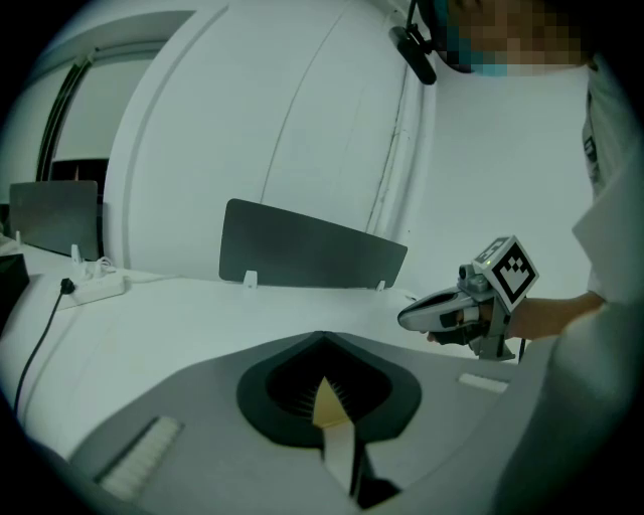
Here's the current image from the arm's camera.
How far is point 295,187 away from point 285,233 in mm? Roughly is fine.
205 millimetres

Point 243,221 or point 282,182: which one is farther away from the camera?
point 282,182

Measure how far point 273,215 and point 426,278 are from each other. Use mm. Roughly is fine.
885 millimetres

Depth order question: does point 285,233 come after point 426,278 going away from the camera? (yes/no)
no

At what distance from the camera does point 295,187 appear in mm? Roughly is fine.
521 millimetres

